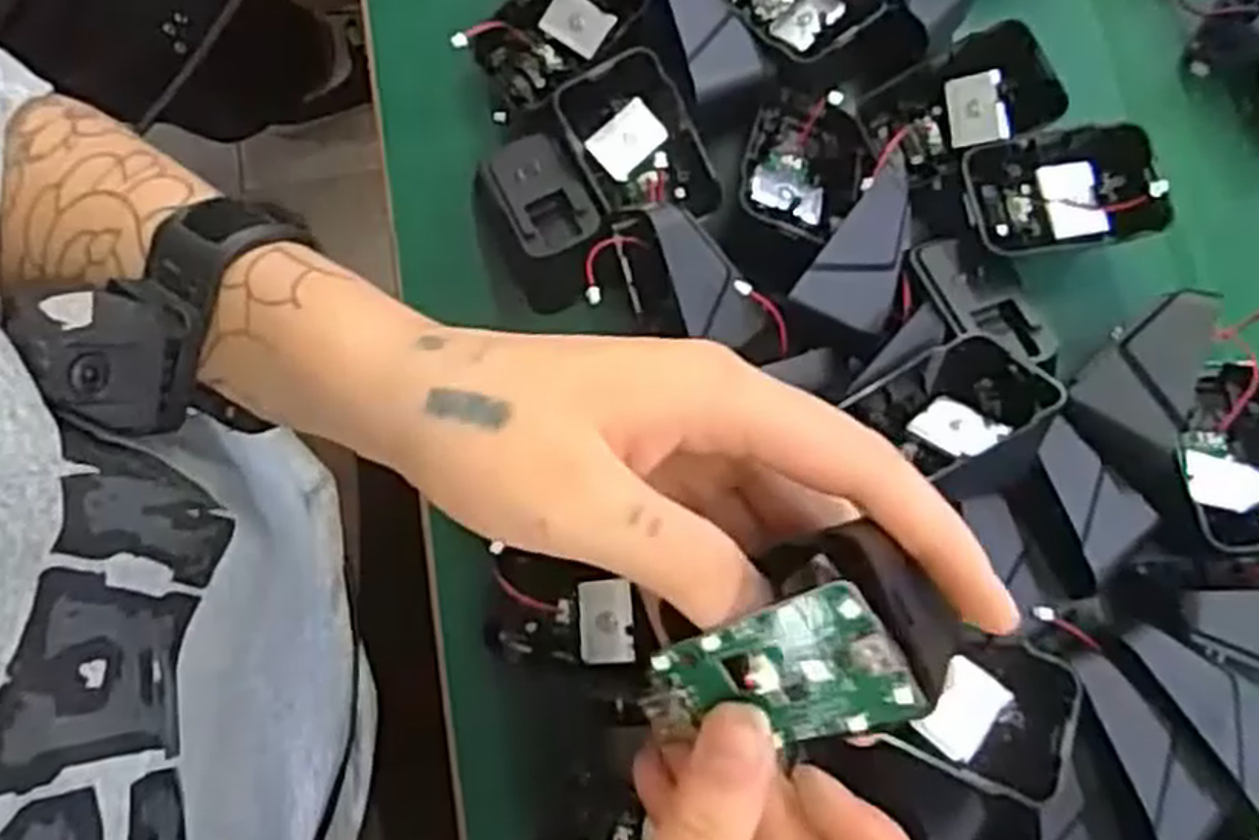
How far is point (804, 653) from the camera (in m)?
0.23
